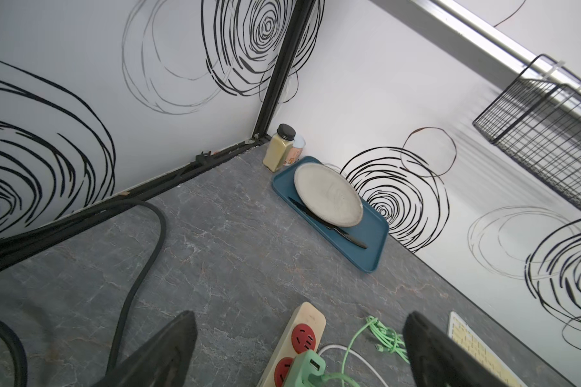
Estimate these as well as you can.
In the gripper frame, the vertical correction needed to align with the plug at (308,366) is 17.4 cm down.
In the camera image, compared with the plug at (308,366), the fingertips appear higher.
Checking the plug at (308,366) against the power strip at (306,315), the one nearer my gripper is the plug.
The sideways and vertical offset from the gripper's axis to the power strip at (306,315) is 0.8 cm to the right and 20.7 cm down.
